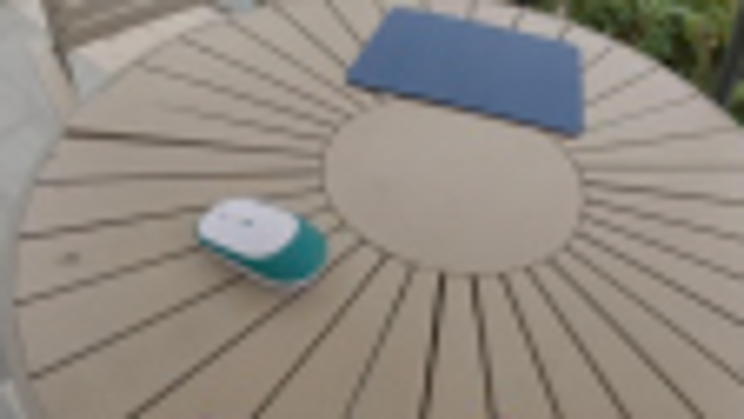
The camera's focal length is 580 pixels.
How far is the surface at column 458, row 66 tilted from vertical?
90°

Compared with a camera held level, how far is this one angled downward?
44°

